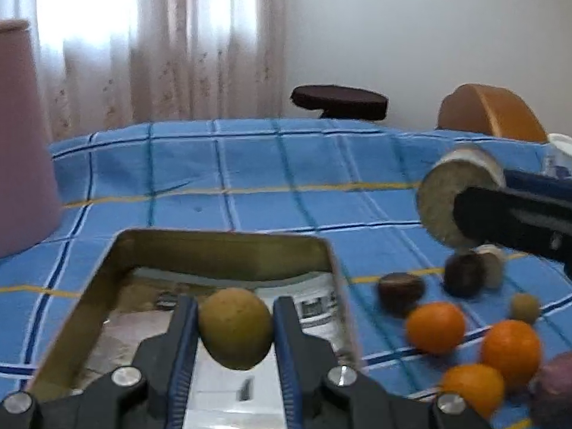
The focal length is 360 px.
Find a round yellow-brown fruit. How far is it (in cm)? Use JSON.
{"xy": [235, 327], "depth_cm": 10.7}
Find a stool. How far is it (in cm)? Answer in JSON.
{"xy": [338, 101], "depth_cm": 195.8}
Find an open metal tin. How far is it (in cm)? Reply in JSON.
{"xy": [103, 286], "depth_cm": 22.0}
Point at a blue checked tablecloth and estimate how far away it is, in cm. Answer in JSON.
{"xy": [246, 166], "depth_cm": 41.5}
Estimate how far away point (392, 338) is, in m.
0.21
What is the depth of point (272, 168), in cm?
41.6
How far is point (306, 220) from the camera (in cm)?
35.4
